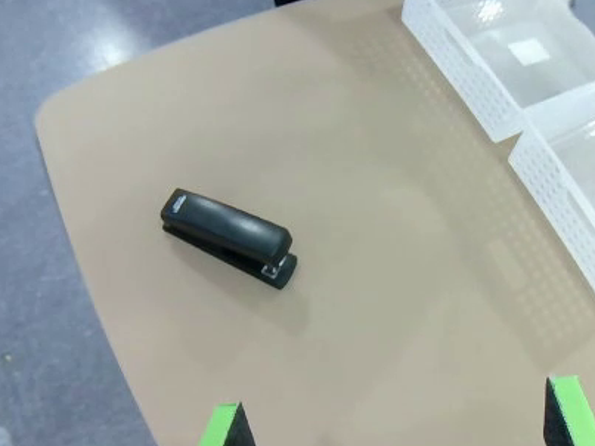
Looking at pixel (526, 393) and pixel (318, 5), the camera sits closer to pixel (526, 393).
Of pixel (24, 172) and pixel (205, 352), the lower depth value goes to pixel (205, 352).
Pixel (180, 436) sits 15.8 inches from the camera.
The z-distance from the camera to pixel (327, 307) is 17.8 inches.
